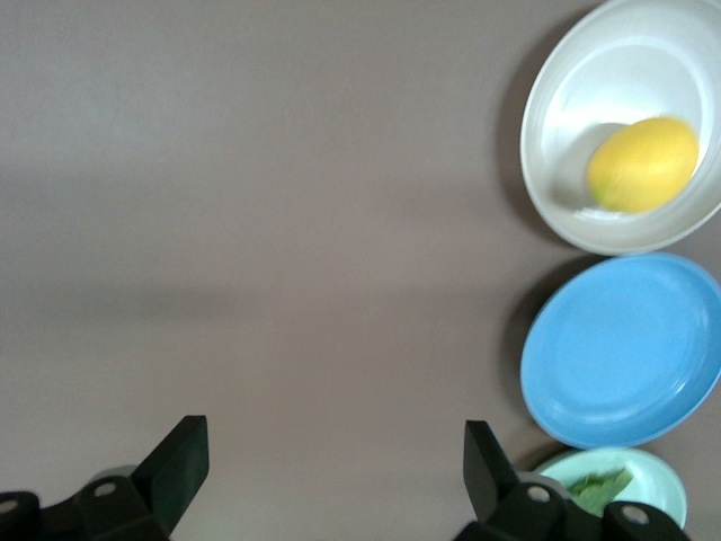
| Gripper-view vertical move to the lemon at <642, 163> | Up |
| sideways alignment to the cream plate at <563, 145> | 0.175m to the right |
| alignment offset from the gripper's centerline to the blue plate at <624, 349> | 0.263m to the right; 0.032m down |
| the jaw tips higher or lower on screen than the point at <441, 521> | Higher |
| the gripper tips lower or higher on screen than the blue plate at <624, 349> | Lower |
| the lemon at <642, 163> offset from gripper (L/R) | 0.208m to the right |
